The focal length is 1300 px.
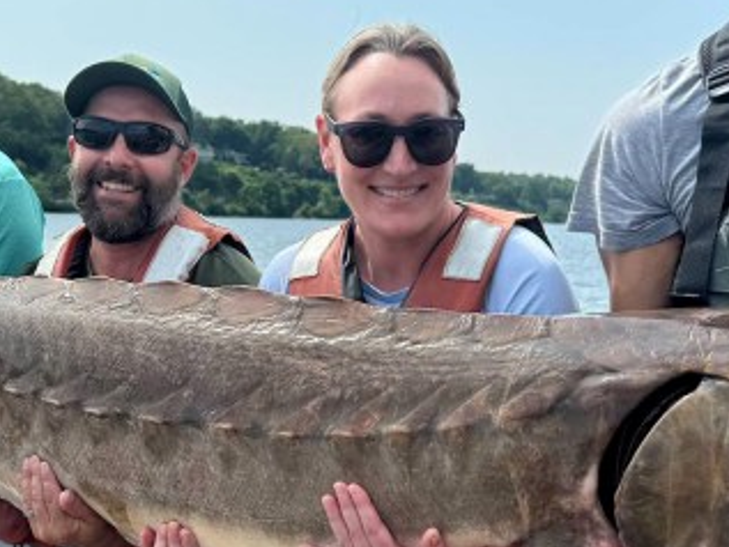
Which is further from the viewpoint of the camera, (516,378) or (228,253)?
(228,253)

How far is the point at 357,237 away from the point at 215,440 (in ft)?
2.48

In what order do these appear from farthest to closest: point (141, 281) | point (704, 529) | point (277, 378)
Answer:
point (141, 281)
point (277, 378)
point (704, 529)

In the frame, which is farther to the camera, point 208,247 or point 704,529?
point 208,247

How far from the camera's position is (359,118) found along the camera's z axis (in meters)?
3.30

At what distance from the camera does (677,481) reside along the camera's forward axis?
8.40 feet

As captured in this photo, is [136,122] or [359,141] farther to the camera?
[136,122]

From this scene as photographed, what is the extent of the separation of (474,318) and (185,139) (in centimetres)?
145

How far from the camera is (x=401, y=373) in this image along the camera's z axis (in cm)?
293

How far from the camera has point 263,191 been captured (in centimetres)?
6296

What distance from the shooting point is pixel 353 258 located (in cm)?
354

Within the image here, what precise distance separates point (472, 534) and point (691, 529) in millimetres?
474

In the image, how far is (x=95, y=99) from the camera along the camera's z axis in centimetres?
398

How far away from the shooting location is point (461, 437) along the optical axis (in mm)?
2801

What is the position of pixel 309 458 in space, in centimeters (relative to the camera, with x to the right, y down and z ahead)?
(-13, 42, 297)

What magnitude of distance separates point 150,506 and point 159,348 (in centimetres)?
40

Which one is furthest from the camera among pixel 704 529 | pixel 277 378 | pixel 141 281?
pixel 141 281

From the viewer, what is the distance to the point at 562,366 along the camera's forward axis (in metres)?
2.76

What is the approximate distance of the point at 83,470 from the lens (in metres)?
3.38

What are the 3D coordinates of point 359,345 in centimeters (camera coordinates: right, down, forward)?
(-1, 17, 303)

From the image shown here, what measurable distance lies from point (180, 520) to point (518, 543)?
0.89 metres

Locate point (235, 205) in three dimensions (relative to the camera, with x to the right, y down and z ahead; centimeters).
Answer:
(-629, -329, 6313)

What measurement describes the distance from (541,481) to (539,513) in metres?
0.07
